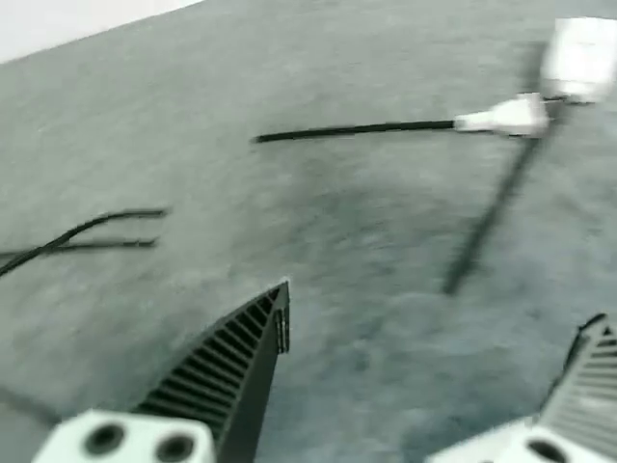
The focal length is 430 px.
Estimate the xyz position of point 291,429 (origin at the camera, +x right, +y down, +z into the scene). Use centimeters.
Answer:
(-0.7, 8.4, 18.7)

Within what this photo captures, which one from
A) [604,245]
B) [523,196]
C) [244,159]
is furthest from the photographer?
[244,159]

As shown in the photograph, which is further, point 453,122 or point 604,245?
point 453,122

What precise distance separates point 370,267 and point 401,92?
125mm

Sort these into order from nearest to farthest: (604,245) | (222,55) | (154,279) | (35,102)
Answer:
(604,245)
(154,279)
(222,55)
(35,102)

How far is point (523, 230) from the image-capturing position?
208 millimetres

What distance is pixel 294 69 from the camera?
31.3 cm

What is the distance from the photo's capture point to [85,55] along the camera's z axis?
0.396 meters

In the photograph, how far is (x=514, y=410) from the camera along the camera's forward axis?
0.562ft

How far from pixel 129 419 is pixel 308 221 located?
17.5 cm

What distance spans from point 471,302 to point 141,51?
0.338 meters

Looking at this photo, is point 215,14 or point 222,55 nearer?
point 222,55

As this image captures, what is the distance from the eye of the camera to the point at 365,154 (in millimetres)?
255

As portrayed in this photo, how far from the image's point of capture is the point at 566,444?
69 mm

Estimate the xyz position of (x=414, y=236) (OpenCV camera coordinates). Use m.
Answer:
(0.053, 0.002, 0.220)

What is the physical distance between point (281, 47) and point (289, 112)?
7.3cm

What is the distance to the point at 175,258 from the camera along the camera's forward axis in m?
0.249

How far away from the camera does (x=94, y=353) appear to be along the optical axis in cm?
22.9

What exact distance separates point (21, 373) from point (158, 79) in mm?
230

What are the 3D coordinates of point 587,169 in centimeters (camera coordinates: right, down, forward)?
(13.8, -3.2, 21.6)

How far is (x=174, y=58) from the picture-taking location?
1.176ft

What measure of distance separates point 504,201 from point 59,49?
41.9 centimetres

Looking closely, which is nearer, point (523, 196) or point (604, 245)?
point (604, 245)
